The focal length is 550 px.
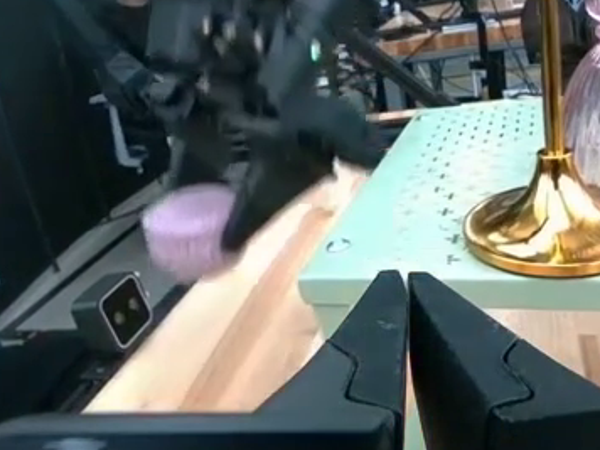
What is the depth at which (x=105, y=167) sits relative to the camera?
126.94 inches

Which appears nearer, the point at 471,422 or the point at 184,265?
the point at 471,422

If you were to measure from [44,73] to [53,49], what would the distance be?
5.61 inches

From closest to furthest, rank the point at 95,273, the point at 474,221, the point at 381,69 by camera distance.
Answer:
the point at 474,221 < the point at 381,69 < the point at 95,273

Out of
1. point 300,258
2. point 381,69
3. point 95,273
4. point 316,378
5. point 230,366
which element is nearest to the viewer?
point 316,378

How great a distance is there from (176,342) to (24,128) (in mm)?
2557

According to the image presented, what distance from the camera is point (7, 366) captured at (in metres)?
0.736

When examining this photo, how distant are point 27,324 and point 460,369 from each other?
258.7 centimetres

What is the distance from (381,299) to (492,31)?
1.667m

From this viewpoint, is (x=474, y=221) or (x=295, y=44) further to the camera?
(x=295, y=44)

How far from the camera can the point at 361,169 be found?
0.309 metres

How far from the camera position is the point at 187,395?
14.62 inches

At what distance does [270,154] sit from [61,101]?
2.881m

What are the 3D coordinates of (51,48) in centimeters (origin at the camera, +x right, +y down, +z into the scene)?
(-120.6, -86.9, 281.0)

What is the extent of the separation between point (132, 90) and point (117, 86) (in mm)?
21

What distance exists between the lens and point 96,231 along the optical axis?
3162 mm

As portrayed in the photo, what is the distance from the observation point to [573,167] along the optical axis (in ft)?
0.569

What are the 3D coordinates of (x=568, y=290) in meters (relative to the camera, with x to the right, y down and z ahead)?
(0.083, 0.020, 0.161)

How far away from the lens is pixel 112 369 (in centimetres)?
41.6

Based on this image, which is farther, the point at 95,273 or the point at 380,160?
the point at 95,273

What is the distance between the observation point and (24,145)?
264.9cm

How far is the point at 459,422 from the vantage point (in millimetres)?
72

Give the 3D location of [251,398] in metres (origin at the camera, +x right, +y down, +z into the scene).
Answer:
(-0.029, 0.109, 0.354)
